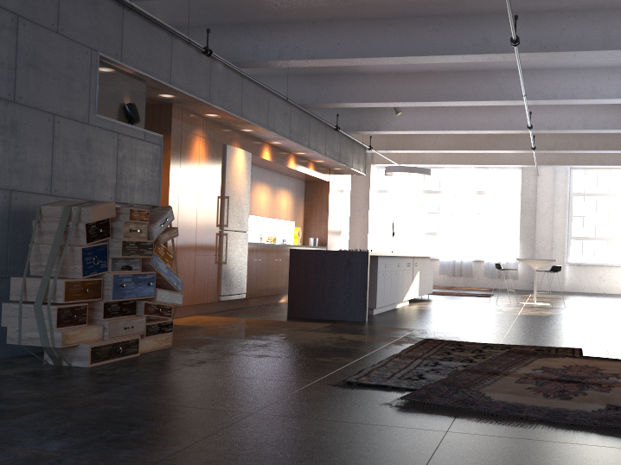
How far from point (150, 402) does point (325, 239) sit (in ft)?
38.9

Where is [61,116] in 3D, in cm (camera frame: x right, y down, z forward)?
(-216, -101, 679)

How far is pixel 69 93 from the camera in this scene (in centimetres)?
688

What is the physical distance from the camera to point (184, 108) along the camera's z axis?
32.7 ft

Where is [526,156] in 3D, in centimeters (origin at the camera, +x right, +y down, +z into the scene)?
(582, -207, 2043)

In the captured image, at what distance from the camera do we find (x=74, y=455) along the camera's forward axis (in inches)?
134

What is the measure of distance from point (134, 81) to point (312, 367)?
3.79 metres

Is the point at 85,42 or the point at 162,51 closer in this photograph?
the point at 85,42

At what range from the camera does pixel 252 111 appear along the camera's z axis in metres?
10.9

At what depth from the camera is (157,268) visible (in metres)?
6.96

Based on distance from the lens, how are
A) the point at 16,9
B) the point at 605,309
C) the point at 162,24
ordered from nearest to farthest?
the point at 16,9, the point at 162,24, the point at 605,309

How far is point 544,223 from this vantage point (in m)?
22.7

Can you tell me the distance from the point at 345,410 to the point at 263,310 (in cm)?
730

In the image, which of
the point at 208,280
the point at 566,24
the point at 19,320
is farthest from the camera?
the point at 208,280

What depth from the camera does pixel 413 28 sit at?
9.76 metres

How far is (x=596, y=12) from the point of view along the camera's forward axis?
29.8 ft

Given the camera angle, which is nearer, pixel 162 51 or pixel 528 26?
pixel 162 51

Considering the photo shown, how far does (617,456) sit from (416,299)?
12.5 m

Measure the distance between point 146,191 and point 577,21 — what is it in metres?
5.47

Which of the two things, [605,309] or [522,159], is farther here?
[522,159]

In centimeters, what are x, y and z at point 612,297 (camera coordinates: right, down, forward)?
(797, 172, 1981)

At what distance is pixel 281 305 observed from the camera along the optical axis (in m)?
13.0

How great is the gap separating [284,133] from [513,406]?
816cm
